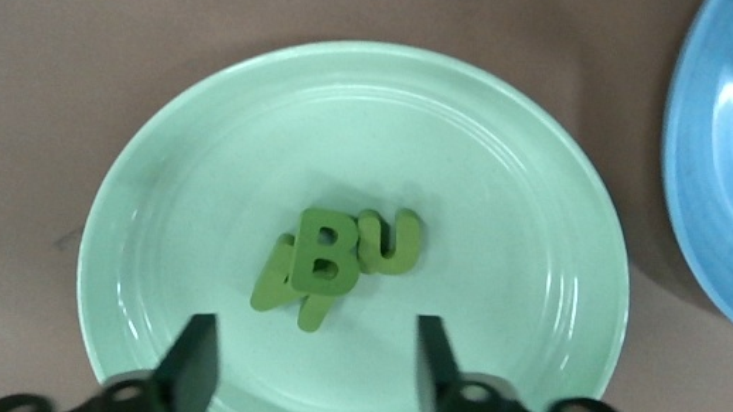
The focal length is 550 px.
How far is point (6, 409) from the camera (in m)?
0.105
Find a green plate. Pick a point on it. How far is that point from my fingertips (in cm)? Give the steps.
Where the fingertips would meet: at (315, 362), depth ≈ 16.4 cm
Green plate: at (337, 126), depth ≈ 19.8 cm
Forward = object depth - fingertip depth = 19.8 - 16.4 = 3.4 cm
Right of the fingertips ≈ 0.6 cm
Down from the fingertips ≈ -7.2 cm
Straight-line distance = sqrt(forward^2 + right^2 + down^2) = sqrt(3.4^2 + 0.6^2 + (-7.2)^2) = 8.0 cm
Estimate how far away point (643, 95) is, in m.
0.202
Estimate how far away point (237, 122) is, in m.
0.191
